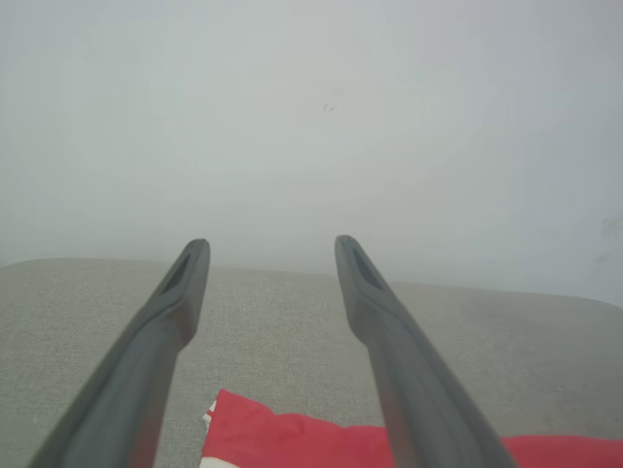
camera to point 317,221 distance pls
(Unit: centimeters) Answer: 66.2 cm
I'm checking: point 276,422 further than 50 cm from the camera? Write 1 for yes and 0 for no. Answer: 0
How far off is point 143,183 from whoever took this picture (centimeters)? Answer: 58.5 cm
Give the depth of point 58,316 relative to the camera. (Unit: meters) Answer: 0.341 m
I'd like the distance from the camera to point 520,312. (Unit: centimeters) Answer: 52.9 cm
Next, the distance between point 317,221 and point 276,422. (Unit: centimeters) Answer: 44.0 cm
